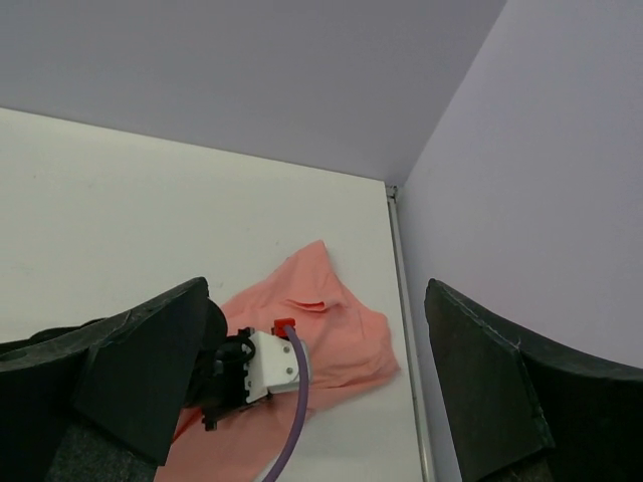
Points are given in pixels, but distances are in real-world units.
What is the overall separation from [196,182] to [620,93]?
1.967ft

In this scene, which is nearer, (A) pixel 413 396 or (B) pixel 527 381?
(B) pixel 527 381

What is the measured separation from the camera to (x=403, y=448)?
51.8 cm

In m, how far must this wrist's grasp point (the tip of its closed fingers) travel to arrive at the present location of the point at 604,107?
0.374

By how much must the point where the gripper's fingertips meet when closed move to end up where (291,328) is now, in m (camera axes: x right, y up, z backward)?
(-0.032, -0.069, -0.238)

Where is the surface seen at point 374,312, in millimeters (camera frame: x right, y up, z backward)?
(70, -116, -622)

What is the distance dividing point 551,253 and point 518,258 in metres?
0.050

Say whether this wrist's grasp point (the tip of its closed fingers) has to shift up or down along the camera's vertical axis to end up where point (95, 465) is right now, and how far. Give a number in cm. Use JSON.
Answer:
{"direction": "down", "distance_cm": 2.8}

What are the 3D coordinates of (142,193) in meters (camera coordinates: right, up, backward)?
(-0.308, 0.075, -0.646)

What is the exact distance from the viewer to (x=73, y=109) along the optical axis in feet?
2.233

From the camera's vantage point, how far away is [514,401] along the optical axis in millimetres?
76

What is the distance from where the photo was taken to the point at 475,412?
97 millimetres

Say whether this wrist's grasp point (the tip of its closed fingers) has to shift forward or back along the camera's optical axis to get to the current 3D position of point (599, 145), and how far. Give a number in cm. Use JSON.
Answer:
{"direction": "forward", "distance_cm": 22.1}

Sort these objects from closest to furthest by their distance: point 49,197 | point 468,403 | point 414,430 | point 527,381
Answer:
point 527,381
point 468,403
point 414,430
point 49,197

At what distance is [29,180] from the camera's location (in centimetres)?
60.5

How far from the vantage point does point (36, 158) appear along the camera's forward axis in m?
0.631

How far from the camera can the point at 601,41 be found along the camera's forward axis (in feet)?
1.253

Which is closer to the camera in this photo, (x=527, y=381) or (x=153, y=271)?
(x=527, y=381)

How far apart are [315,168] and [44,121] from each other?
486 mm

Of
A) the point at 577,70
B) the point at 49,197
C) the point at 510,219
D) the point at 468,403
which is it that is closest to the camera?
the point at 468,403

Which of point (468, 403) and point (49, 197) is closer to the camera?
point (468, 403)

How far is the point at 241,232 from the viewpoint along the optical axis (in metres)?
0.654

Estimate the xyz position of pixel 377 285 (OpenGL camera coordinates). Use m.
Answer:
(0.080, -0.078, -0.661)

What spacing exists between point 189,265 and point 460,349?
1.785 feet

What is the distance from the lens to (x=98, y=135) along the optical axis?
0.694m

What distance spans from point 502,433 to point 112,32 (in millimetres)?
697

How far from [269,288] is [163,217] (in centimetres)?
21.0
